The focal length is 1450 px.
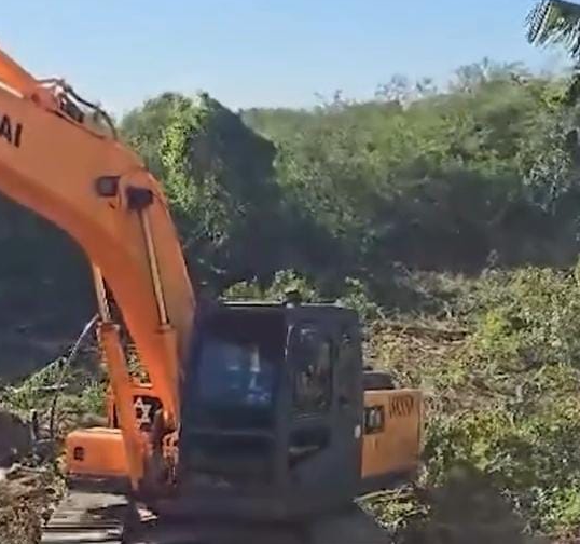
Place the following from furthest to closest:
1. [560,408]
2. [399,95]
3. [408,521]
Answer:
1. [399,95]
2. [560,408]
3. [408,521]

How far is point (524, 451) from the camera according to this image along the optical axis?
1065 cm

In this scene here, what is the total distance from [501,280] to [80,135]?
1450cm

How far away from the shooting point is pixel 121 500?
323 inches

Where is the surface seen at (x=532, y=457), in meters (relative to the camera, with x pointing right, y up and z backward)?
(1.75, -1.34, -10.54)

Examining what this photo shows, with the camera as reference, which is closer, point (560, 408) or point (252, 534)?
point (252, 534)

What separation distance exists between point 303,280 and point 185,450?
1218 cm

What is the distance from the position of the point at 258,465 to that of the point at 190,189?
14172 mm

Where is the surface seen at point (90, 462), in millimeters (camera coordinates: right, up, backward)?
(-1162, -1105, -8413)

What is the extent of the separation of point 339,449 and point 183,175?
14.1m

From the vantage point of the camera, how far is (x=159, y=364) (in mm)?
7954

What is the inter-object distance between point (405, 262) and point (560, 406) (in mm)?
11894

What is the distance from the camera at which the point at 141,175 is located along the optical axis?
25.6 feet

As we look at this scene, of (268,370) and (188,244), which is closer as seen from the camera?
(268,370)

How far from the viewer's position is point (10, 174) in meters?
7.25

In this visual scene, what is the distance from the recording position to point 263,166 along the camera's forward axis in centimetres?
2349

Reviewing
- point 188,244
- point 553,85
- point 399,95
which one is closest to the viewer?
point 188,244

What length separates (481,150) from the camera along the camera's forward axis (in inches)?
1183

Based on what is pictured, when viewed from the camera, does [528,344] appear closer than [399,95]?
Yes

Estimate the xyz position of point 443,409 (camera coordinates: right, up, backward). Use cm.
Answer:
(141, -126, -1337)

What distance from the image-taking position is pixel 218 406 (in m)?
7.88

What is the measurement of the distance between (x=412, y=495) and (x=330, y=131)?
21981 millimetres

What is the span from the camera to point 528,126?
97.7 feet
